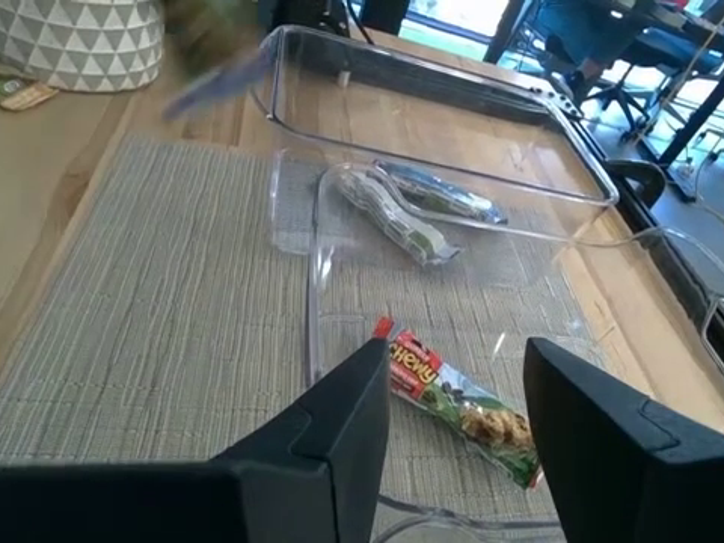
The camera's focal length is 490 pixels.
I'd like the distance from the camera to the surface at [329, 198].
0.401 metres
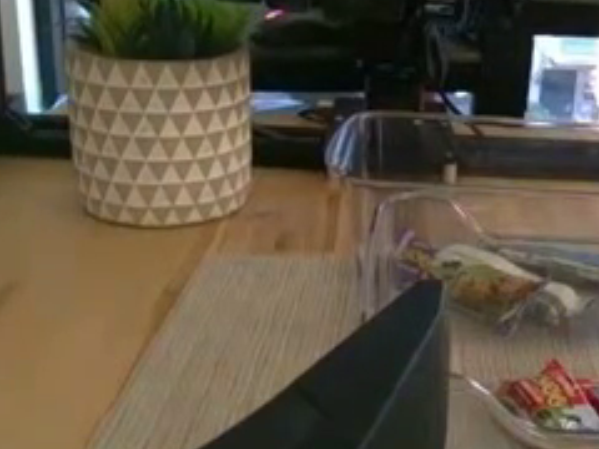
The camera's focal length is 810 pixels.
I'd like the distance from the camera to the surface at [243, 160].
0.662 metres
